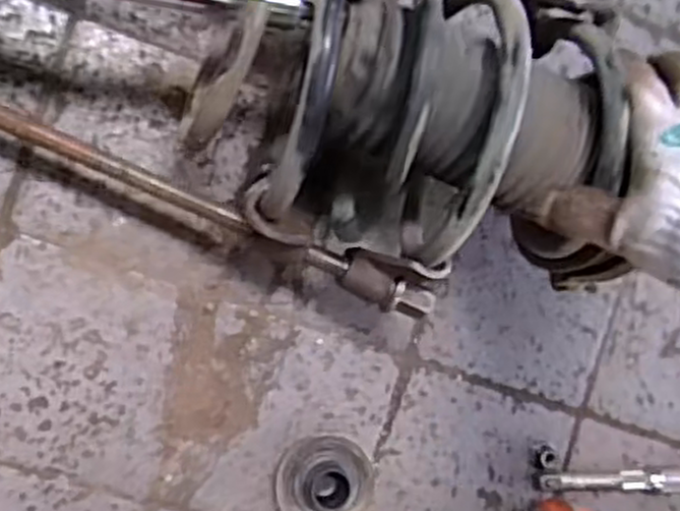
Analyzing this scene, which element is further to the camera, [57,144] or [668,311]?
[668,311]

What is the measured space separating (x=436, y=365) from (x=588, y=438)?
5.74 inches

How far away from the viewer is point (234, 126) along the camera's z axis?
1.855 ft

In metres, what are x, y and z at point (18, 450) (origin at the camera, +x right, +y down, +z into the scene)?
(-0.220, 0.133, 0.532)

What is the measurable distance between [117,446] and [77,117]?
22.9 cm

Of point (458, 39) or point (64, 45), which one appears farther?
point (64, 45)

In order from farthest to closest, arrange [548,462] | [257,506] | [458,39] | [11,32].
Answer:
[548,462] → [257,506] → [11,32] → [458,39]

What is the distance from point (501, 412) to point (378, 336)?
118 mm

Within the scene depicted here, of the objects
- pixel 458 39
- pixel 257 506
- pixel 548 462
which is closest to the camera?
pixel 458 39

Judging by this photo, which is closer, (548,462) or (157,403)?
(157,403)

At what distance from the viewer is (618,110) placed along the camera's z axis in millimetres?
467

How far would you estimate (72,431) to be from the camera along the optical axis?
541 mm

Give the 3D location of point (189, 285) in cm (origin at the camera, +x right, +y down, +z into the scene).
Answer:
(-10.7, 2.1, 56.1)

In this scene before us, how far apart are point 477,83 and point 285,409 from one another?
0.269 m

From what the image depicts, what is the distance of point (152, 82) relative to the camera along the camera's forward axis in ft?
1.802

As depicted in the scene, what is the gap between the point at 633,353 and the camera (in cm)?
67.0

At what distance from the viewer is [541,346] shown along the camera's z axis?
0.646 metres

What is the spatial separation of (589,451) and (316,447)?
9.16 inches

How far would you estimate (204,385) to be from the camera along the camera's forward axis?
22.40 inches

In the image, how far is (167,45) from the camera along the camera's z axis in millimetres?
555

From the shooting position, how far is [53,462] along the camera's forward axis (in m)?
0.538

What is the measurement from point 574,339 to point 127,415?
35.1 centimetres

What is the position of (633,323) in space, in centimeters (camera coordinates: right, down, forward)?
(23.6, 5.4, 67.3)
